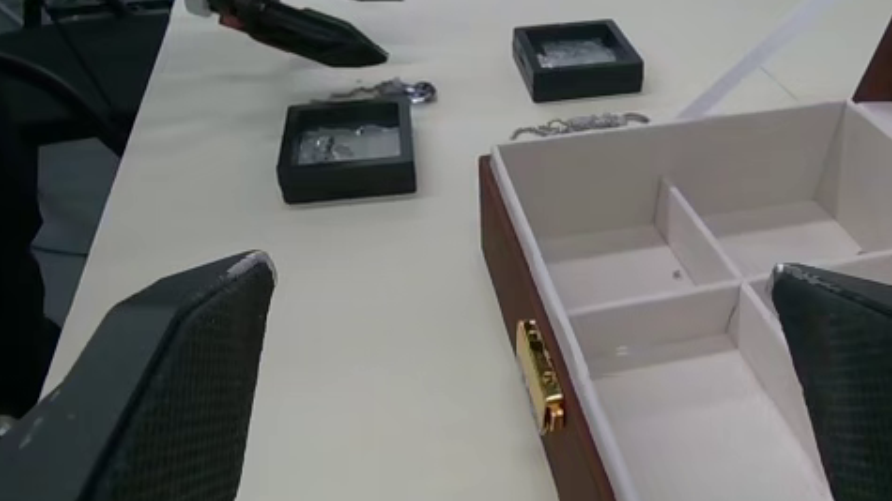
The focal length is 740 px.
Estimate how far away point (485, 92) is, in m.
0.46
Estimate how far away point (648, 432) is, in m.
0.25
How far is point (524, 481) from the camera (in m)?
0.25
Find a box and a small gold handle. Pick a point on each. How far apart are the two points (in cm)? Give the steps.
Box: pixel (554, 79), depth ≈ 44.5 cm
Small gold handle: pixel (538, 370), depth ≈ 21.9 cm
Difference in the image plane ≈ 13.5 cm
Depth difference = 44.5 - 21.9 = 22.6 cm
Total distance = sqrt(difference in the image plane^2 + depth difference^2) = sqrt(13.5^2 + 22.6^2) = 26.3 cm
